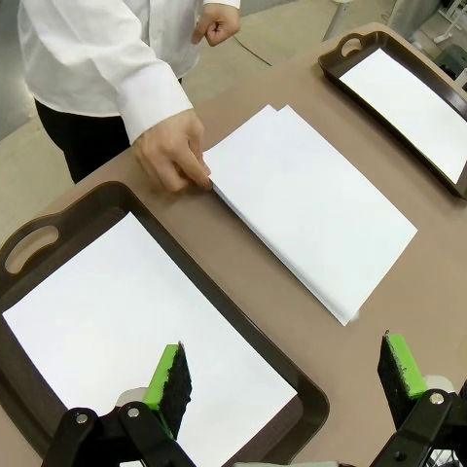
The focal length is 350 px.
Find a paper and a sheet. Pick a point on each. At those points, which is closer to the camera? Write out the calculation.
Paper: at (442, 135), depth: about 63.6 cm
Sheet: at (320, 216), depth: about 49.2 cm
Comparison: 49.2 < 63.6
Answer: sheet
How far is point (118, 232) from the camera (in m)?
0.407
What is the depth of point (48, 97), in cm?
50.5
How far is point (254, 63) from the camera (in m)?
1.854
